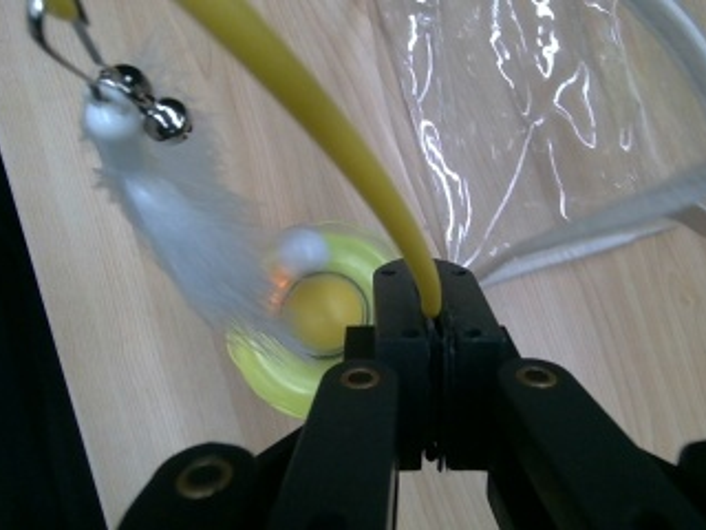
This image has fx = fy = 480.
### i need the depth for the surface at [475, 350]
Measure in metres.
The camera sees the surface at [475, 350] at a depth of 0.081 m.

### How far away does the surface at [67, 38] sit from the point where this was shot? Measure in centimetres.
The camera sees the surface at [67, 38] at a depth of 30.7 cm.

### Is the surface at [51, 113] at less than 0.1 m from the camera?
no

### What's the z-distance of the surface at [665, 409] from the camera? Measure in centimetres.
Measured from the camera, the surface at [665, 409] is 33.9 cm away.

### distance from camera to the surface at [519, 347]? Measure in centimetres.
Relative to the camera, the surface at [519, 347] sits at a depth of 32.8 cm.

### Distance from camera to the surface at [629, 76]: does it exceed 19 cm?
yes

